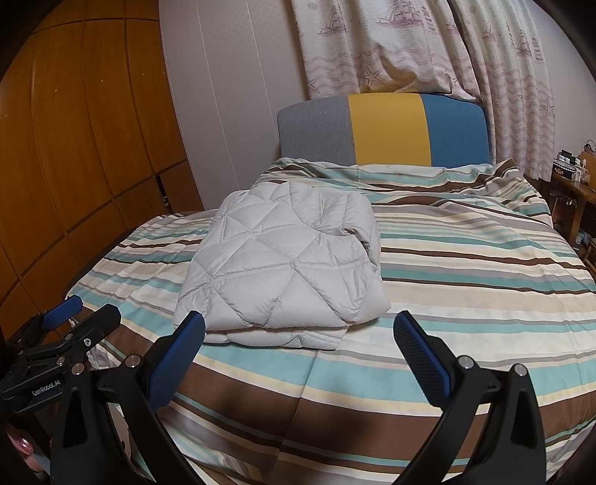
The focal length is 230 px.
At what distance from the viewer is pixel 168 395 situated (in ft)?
0.217

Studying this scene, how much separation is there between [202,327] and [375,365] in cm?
22.0

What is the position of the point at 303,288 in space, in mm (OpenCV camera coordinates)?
(6, 43, 257)

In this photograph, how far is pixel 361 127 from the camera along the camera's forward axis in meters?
0.969

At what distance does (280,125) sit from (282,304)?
1.110 meters

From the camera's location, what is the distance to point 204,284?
0.953 feet

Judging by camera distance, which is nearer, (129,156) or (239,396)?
(239,396)

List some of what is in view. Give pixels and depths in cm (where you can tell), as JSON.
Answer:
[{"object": "wooden wardrobe", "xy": [75, 149]}, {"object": "three-colour headboard", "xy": [384, 129], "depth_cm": 94.0}, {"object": "folded grey quilted jacket", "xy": [283, 269], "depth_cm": 27.1}]

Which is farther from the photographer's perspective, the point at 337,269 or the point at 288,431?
the point at 337,269

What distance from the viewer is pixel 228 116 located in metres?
1.395

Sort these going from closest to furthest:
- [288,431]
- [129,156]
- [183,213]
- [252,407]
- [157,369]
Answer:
1. [157,369]
2. [288,431]
3. [252,407]
4. [183,213]
5. [129,156]

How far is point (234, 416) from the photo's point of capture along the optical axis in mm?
209

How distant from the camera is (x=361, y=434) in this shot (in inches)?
6.86

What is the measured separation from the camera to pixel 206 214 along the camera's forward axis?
0.740 m

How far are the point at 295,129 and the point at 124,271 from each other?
3.283 feet

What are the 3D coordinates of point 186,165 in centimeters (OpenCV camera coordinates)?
(-92.9, -70.4, 166.1)

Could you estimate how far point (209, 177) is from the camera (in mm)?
1738

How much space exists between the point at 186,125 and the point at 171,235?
53.94 inches
